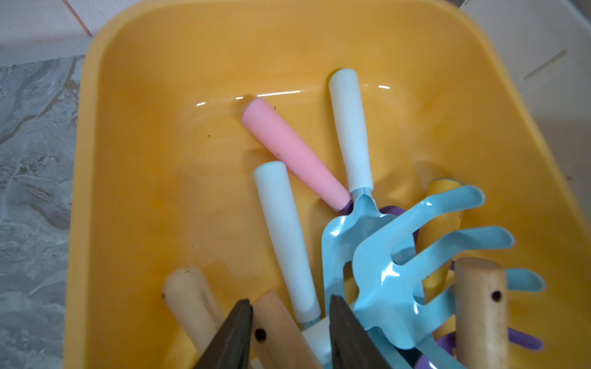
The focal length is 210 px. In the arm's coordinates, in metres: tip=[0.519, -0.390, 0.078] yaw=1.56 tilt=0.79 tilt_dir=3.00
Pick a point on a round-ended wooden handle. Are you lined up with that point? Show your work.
Round-ended wooden handle: at (481, 277)
Where the gripper would land if lowered vertically: (283, 294)
Gap right in the image ≈ 0.103 m
Gap up in the image ≈ 0.010 m
Image right, in the arm's axes = (cos(yaw), sin(yaw)) = (cos(1.56), sin(1.56)) = (0.011, 1.000)
Image up, in the arm's axes = (-sin(yaw), cos(yaw)) = (-1.000, 0.011)
Move = gap right × image right + gap up × image up = 0.103 × (0.011, 1.000) + 0.010 × (-1.000, 0.011) = (-0.009, 0.103) m
Target = tip + move = (0.519, -0.390) + (-0.009, 0.103) = (0.510, -0.287) m
Distance to move = √((-0.009)² + 0.103²) = 0.103 m
Lined up (within 0.02 m)? 0.103 ≥ 0.02, so no
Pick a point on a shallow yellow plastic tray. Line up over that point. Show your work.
Shallow yellow plastic tray: at (167, 210)
Where the gripper would land if lowered vertically: (283, 294)
Gap right in the image ≈ -0.076 m
Gap up in the image ≈ 0.047 m
Image right, in the arm's axes = (cos(yaw), sin(yaw)) = (cos(1.56), sin(1.56)) = (0.011, 1.000)
Image up, in the arm's axes = (-sin(yaw), cos(yaw)) = (-1.000, 0.011)
Move = gap right × image right + gap up × image up = -0.076 × (0.011, 1.000) + 0.047 × (-1.000, 0.011) = (-0.048, -0.075) m
Target = tip + move = (0.519, -0.390) + (-0.048, -0.075) = (0.471, -0.465) m
Distance to move = √((-0.048)² + (-0.075)²) = 0.089 m
Already lined up (within 0.02 m)? 0.089 ≥ 0.02, so no
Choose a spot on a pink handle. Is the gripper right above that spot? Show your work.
Pink handle: at (263, 122)
Where the gripper would land if lowered vertically: (283, 294)
Gap right in the image ≈ -0.016 m
Gap up in the image ≈ 0.099 m
Image right, in the arm's axes = (cos(yaw), sin(yaw)) = (cos(1.56), sin(1.56)) = (0.011, 1.000)
Image up, in the arm's axes = (-sin(yaw), cos(yaw)) = (-1.000, 0.011)
Move = gap right × image right + gap up × image up = -0.016 × (0.011, 1.000) + 0.099 × (-1.000, 0.011) = (-0.099, -0.015) m
Target = tip + move = (0.519, -0.390) + (-0.099, -0.015) = (0.420, -0.405) m
Distance to move = √((-0.099)² + (-0.015)²) = 0.100 m
Lined up (within 0.02 m)? 0.100 ≥ 0.02, so no
